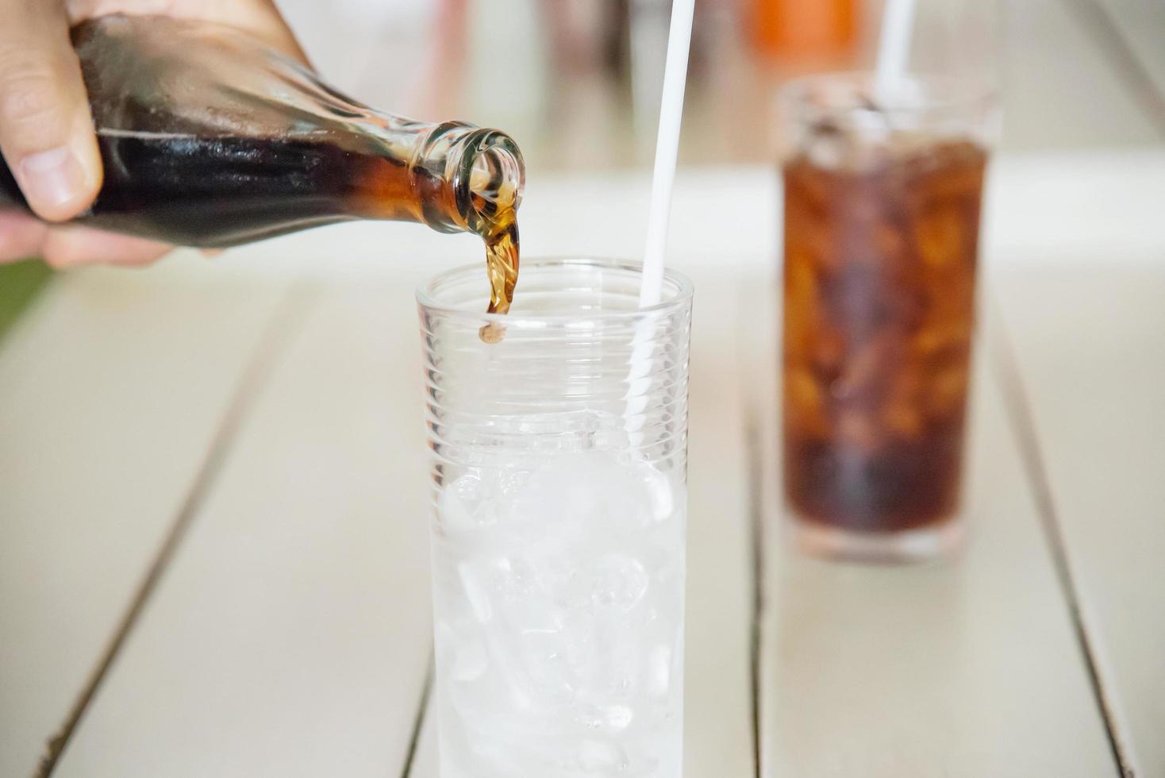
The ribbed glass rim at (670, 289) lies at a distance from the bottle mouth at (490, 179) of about 5.8 cm.
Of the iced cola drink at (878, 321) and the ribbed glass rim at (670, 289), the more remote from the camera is the iced cola drink.
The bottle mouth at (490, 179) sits 54.1 cm from the camera.
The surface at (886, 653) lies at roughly 62.0 cm from the camera.
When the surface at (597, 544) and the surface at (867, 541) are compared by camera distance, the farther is the surface at (867, 541).
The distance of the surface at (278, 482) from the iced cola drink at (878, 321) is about 23.0 cm.
